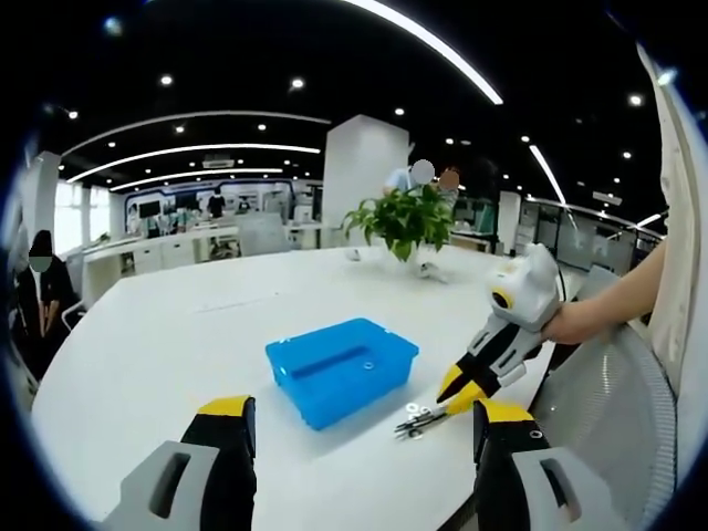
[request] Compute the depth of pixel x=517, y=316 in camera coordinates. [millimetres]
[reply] Approximately 209 millimetres.
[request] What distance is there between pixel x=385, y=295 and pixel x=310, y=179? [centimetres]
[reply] About 555.9 centimetres apart.
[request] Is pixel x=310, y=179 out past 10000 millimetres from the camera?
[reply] no
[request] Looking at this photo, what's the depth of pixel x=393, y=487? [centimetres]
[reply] Roughly 15.5 centimetres from the viewpoint.
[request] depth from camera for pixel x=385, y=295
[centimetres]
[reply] Pixel x=385, y=295 sits about 63.3 centimetres away.
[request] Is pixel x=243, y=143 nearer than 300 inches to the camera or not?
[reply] yes
